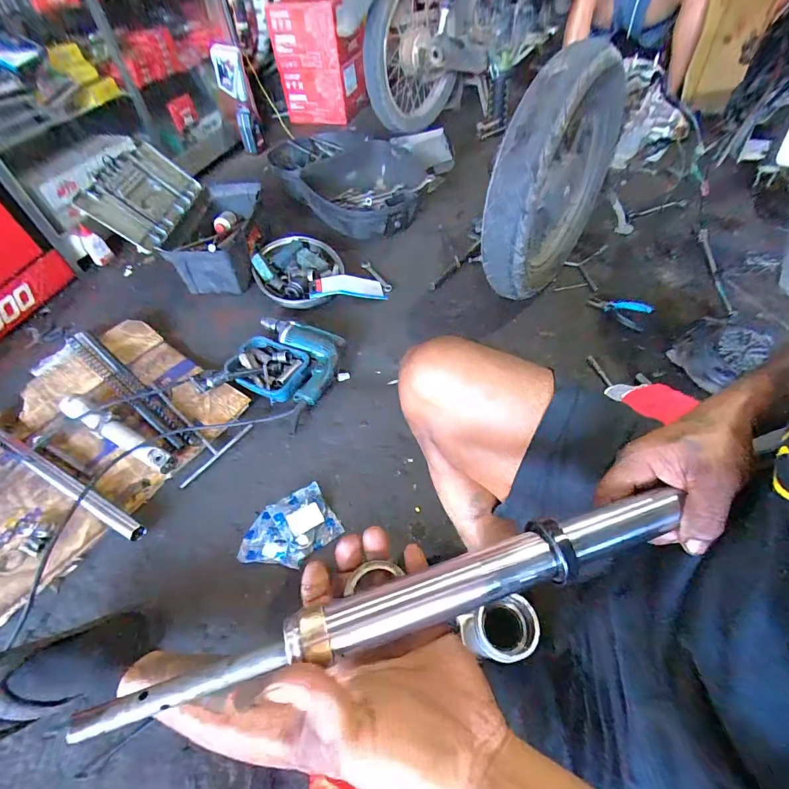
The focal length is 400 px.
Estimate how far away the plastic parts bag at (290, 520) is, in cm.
72.8
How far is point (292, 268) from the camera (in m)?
1.145
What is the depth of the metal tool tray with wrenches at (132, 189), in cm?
108.1
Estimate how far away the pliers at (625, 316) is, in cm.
103.0
